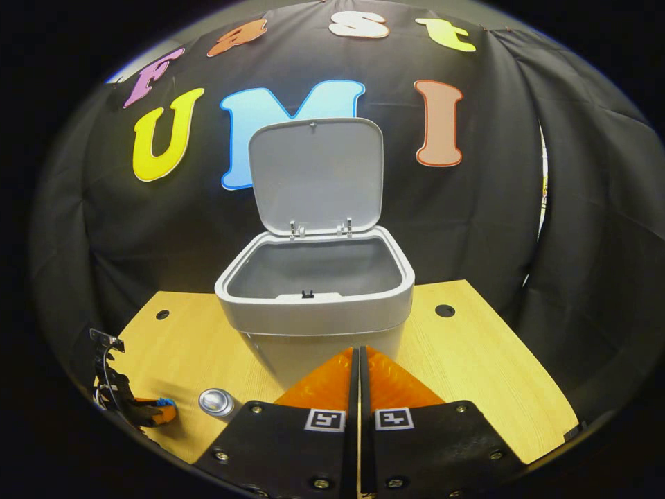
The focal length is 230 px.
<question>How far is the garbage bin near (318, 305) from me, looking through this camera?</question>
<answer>~0.178 meters</answer>
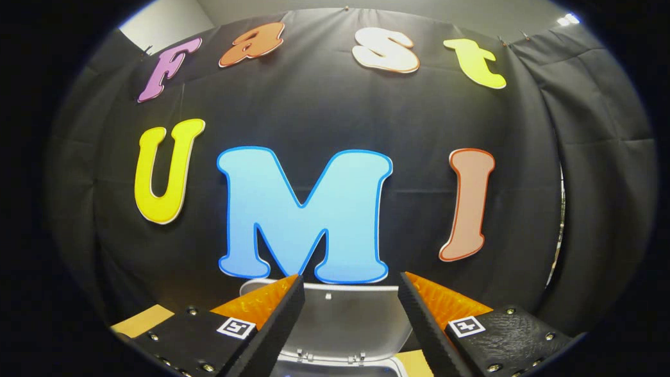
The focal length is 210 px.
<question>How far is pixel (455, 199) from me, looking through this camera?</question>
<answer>~0.380 meters</answer>
